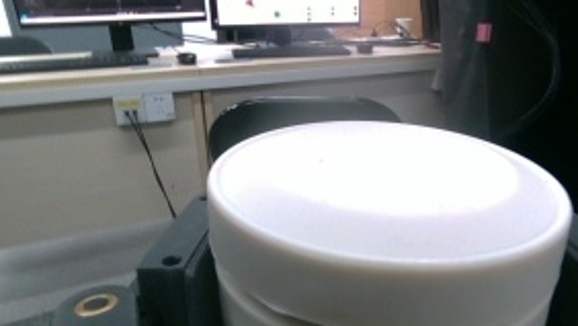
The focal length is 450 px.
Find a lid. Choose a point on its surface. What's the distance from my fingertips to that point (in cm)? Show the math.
Where the fingertips would meet: pixel (366, 213), depth ≈ 11.2 cm
Lid: pixel (388, 222), depth ≈ 6.7 cm
Forward = object depth − fingertip depth = 6.7 − 11.2 = -4.5 cm
Right of the fingertips ≈ -0.1 cm
Down from the fingertips ≈ -0.1 cm
Total distance = √(forward² + right² + down²) = √((-4.5)² + (-0.1)² + (-0.1)²) = 4.5 cm
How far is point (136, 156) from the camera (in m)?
1.426
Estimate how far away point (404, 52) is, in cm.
176.6
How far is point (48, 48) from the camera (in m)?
1.597
